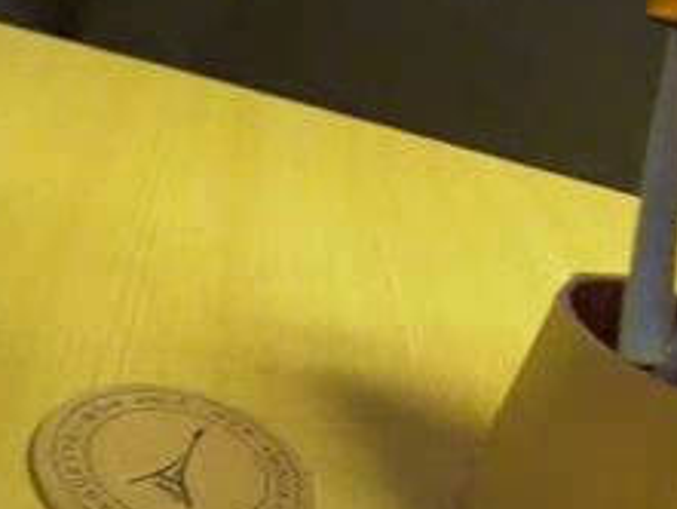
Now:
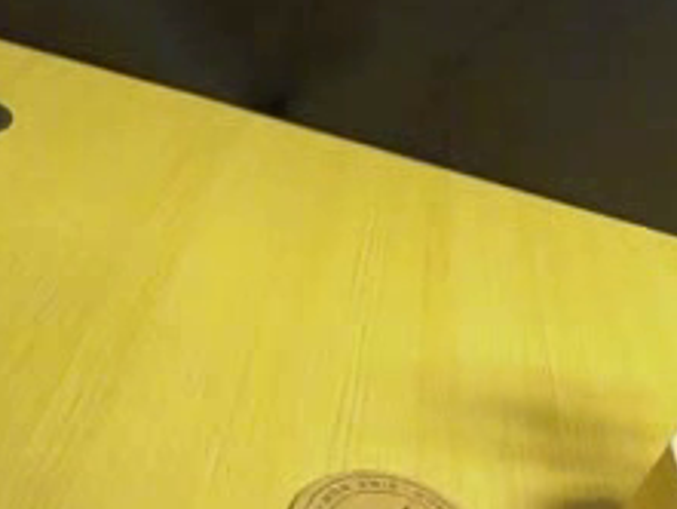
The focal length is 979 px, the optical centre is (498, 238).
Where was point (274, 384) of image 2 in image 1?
[31, 287]
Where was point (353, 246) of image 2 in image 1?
[145, 151]
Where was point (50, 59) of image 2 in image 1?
out of view
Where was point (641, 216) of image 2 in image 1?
[487, 135]
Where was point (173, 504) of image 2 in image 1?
out of view
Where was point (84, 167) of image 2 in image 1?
out of view
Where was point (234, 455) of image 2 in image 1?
out of view
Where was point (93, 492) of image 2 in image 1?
out of view
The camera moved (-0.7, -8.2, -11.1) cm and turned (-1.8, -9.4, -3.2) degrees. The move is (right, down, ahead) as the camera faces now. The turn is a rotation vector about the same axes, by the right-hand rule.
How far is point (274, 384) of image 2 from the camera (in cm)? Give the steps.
Same point in image 1: (31, 287)
Lens distortion: too large to triangulate
Depth ≈ 47.8 cm
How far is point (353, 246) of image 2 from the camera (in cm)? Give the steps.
Same point in image 1: (145, 151)
Lens distortion: too large to triangulate
Depth ≈ 62.3 cm
